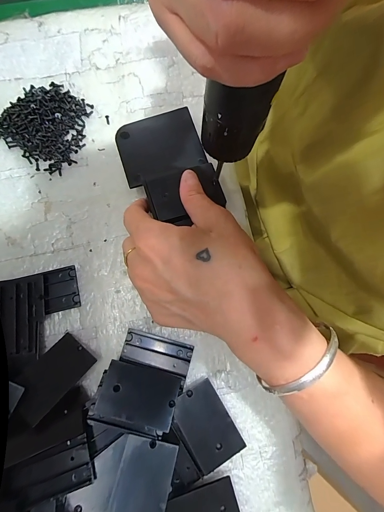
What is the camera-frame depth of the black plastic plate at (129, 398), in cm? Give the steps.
Opposite edges: (98, 388), (174, 410)
Actual span across the view ≈ 5.8 cm
Span in pixels = √((174 − 98)² + (410 − 388)²) = 79 px
Focal length ≈ 260 px
Distance = focal length × actual span / span in pixels = 260 × 5.8 / 79 = 19.1 cm
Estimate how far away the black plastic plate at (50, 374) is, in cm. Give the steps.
Opposite edges: (83, 346), (14, 417)
Actual span across the view ≈ 7.4 cm
Span in pixels = √((83 − 14)² + (417 − 346)²) = 99 px
Distance = focal length × actual span / span in pixels = 260 × 7.4 / 99 = 19.4 cm
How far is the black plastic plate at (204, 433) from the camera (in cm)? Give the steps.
Opposite edges: (184, 392), (224, 462)
Actual span across the view ≈ 6.1 cm
Span in pixels = √((224 − 184)² + (462 − 392)²) = 81 px
Distance = focal length × actual span / span in pixels = 260 × 6.1 / 81 = 19.6 cm
